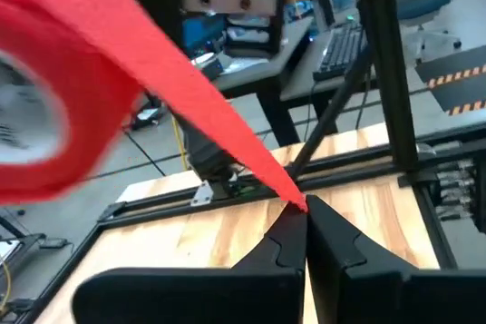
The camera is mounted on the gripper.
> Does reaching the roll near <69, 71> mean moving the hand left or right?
left
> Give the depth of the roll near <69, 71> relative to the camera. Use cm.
6 cm
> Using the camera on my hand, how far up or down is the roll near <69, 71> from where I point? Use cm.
up 5 cm
